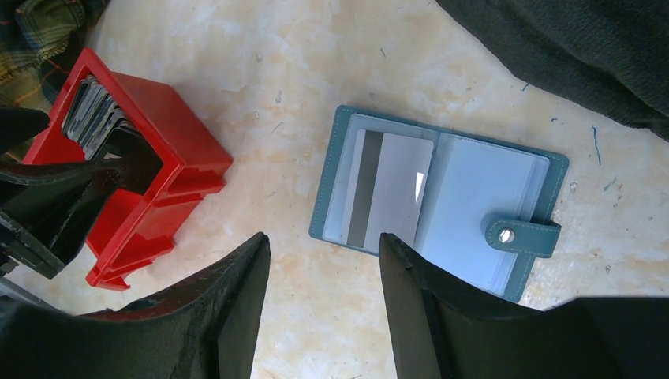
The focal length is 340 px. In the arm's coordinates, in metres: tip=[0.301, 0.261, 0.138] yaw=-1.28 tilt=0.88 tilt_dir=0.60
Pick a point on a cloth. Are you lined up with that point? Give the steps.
Cloth: pixel (584, 47)
Where the gripper would land if lowered straight down: (379, 214)
Error right in the picture ≈ 0.106 m
Error up in the picture ≈ 0.085 m
Picture right, in the arm's axes = (cos(yaw), sin(yaw)) = (cos(-1.28), sin(-1.28)) = (0.287, -0.958)
Picture up, in the arm's axes = (-sin(yaw), cos(yaw)) = (0.958, 0.287)
Move = error right × picture right + error up × picture up = 0.106 × (0.287, -0.958) + 0.085 × (0.958, 0.287) = (0.112, -0.077) m
Target = tip + move = (0.301, 0.261) + (0.112, -0.077) = (0.413, 0.184) m
Length of the move = √(0.112² + (-0.077)²) = 0.136 m
Lined up (within 0.02 m)? 0.136 ≥ 0.02, so no
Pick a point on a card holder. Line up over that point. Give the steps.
Card holder: pixel (525, 169)
Where the gripper would land if lowered straight down: (379, 214)
Error right in the picture ≈ 0.094 m
Error up in the picture ≈ 0.032 m
Picture right, in the arm's axes = (cos(yaw), sin(yaw)) = (cos(-1.28), sin(-1.28)) = (0.287, -0.958)
Picture up, in the arm's axes = (-sin(yaw), cos(yaw)) = (0.958, 0.287)
Move = error right × picture right + error up × picture up = 0.094 × (0.287, -0.958) + 0.032 × (0.958, 0.287) = (0.058, -0.081) m
Target = tip + move = (0.301, 0.261) + (0.058, -0.081) = (0.359, 0.180) m
Length of the move = √(0.058² + (-0.081)²) = 0.100 m
Lined up already (within 0.02 m)? 0.100 ≥ 0.02, so no
